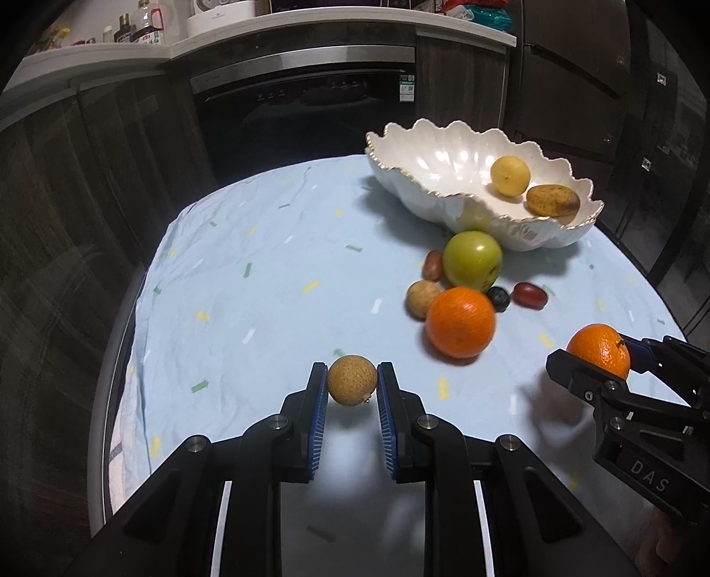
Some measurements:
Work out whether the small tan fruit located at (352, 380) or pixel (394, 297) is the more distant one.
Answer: pixel (394, 297)
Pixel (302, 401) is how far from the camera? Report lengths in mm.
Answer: about 89 millimetres
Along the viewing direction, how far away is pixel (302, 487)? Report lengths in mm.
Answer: about 121 millimetres
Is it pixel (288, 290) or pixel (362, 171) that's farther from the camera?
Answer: pixel (362, 171)
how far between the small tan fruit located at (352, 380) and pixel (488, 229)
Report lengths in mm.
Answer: about 164 millimetres
